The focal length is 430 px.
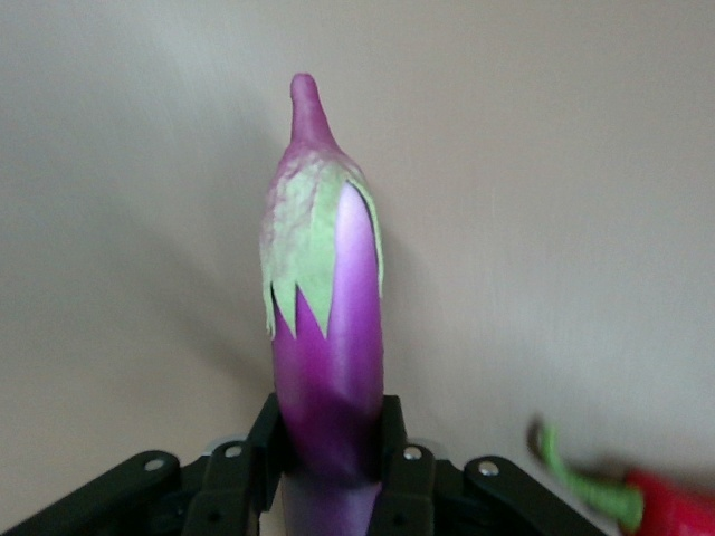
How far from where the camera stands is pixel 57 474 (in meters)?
0.199

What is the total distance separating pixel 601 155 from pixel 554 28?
0.199 feet

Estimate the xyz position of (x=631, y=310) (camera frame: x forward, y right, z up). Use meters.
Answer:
(0.201, 0.127, -0.018)

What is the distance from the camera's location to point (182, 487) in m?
0.109

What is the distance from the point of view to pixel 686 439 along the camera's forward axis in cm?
20.7

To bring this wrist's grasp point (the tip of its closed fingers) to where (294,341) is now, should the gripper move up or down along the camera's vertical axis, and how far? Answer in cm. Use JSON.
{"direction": "up", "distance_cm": 4.3}

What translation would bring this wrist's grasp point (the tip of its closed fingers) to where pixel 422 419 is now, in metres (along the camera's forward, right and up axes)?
(0.038, 0.039, -0.006)

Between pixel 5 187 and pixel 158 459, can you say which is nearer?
pixel 158 459

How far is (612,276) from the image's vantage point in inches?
7.87

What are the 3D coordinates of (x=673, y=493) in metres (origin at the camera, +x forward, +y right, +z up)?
(0.185, 0.134, -0.095)

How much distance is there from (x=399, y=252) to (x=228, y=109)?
9.9cm

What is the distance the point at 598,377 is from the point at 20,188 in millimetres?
277

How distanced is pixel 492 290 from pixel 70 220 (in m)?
0.192

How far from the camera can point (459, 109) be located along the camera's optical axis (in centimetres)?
19.3

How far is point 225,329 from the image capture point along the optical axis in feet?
0.646

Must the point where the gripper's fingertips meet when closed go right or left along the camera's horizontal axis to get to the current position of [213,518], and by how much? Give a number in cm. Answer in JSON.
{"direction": "left", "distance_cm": 1.9}

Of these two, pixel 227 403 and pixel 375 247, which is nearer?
pixel 375 247

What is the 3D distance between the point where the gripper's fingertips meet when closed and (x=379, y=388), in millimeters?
45

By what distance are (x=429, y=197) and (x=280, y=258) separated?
10.0cm

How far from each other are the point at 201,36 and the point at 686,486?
30.8 centimetres

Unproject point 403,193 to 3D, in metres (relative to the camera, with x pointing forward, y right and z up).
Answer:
(0.195, 0.019, 0.036)

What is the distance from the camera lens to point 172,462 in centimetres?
11.1

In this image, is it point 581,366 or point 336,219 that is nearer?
point 336,219

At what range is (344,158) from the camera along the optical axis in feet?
0.392

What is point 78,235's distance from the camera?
19.2 centimetres
